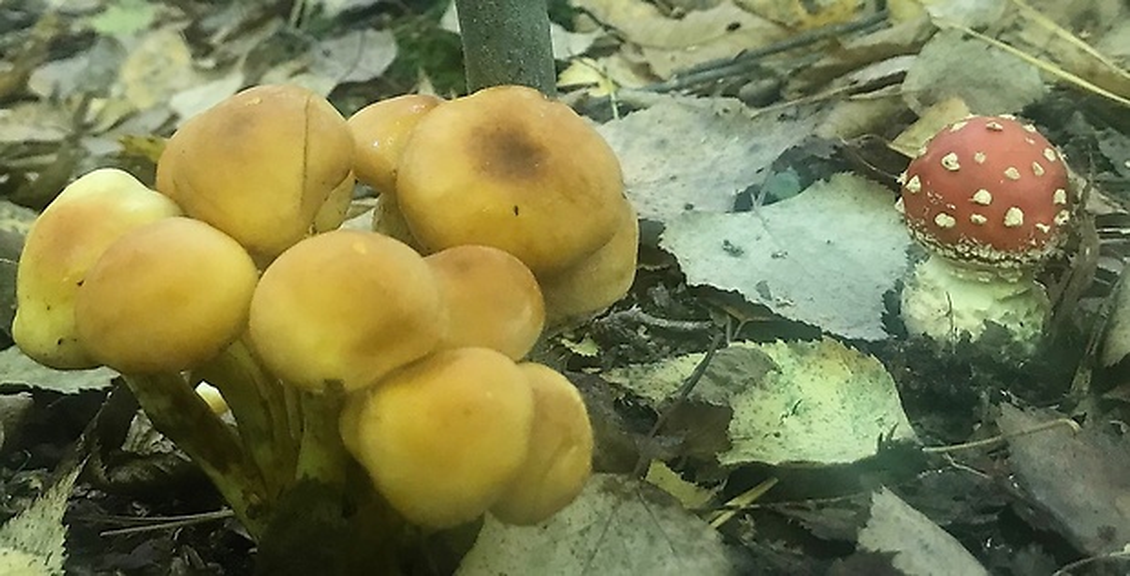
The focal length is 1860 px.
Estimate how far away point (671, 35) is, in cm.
66.1
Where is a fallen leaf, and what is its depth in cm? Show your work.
Pixel: (802, 254)
Edges: (660, 245), (904, 259)
Span in the image = √((904 − 660)² + (259 − 245)²) = 244 px
Physical span ≈ 6.3 cm
Depth = focal length × physical span / span in the image = 1860 × 6.3 / 244 = 48.0 cm
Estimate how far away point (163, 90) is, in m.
0.65
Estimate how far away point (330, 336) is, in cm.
31.0
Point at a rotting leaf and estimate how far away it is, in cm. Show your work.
Pixel: (784, 401)
Edges: (606, 376), (904, 416)
Span in the image = √((904 − 606)² + (416 − 376)²) = 301 px
Physical span ≈ 6.8 cm
Depth = focal length × physical span / span in the image = 1860 × 6.8 / 301 = 42.0 cm
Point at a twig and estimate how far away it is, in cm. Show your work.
Pixel: (760, 53)
Edges: (644, 90), (886, 13)
Span in the image = √((886 − 644)² + (90 − 13)²) = 254 px
Physical span ≈ 8.4 cm
Depth = focal length × physical span / span in the image = 1860 × 8.4 / 254 = 61.5 cm
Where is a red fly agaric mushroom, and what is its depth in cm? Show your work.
Pixel: (983, 228)
Edges: (968, 334), (1001, 117)
Span in the image = √((1001 − 968)² + (334 − 117)²) = 219 px
Physical span ≈ 5.3 cm
Depth = focal length × physical span / span in the image = 1860 × 5.3 / 219 = 45.0 cm
